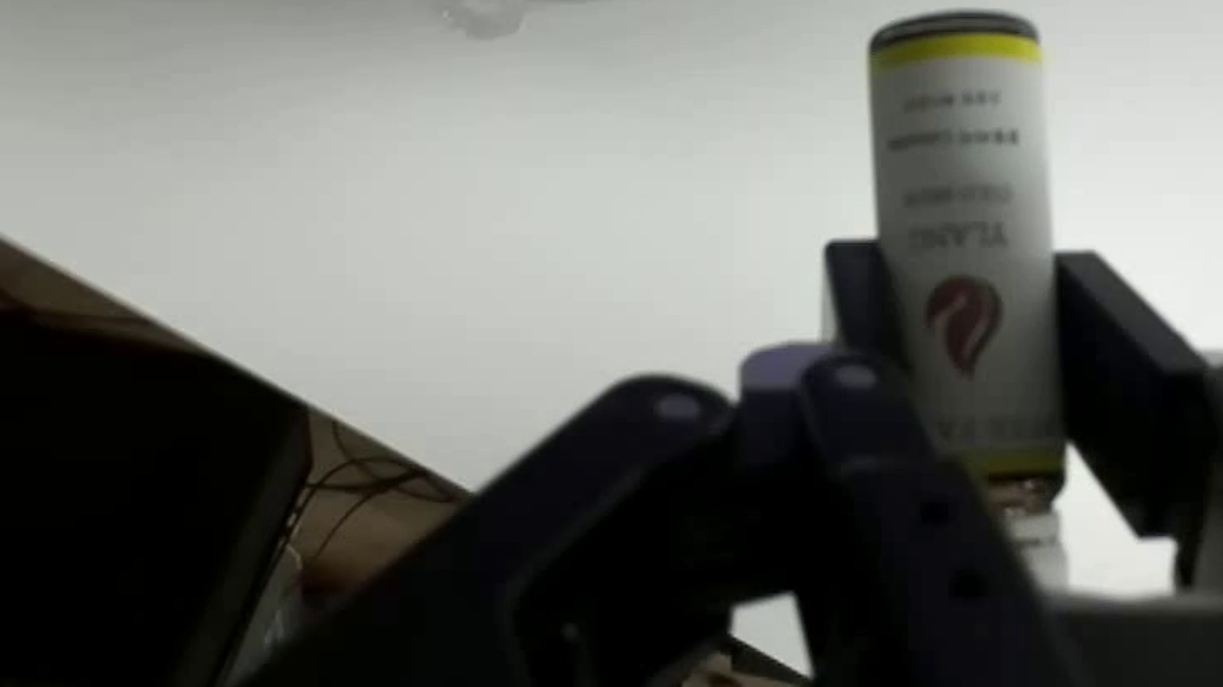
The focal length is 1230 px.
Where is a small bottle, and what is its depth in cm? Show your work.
Position in the image: (952, 61)
Edges: (892, 278), (1053, 269)
Apparent size = √((1053 − 892)² + (278 − 269)²) = 161 px
Real size ≈ 2.0 cm
Distance from the camera = focal length × real size ÷ apparent size = 1230 × 2.0 ÷ 161 = 15.3 cm
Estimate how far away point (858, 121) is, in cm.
38.1
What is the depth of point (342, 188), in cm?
43.0
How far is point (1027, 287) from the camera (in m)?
0.15
